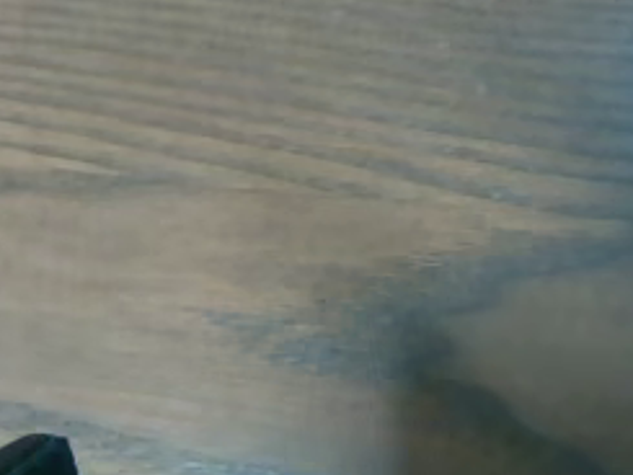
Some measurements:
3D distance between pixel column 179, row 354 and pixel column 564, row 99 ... 12.0 centimeters.
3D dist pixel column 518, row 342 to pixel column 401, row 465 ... 4.0 centimeters.
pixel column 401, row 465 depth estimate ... 19.8 centimeters.
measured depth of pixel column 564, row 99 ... 21.8 centimeters.
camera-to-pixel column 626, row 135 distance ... 21.1 centimeters.
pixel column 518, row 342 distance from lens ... 20.0 centimeters.
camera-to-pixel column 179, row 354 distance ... 22.1 centimeters.
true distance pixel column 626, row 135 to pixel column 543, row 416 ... 7.6 centimeters.
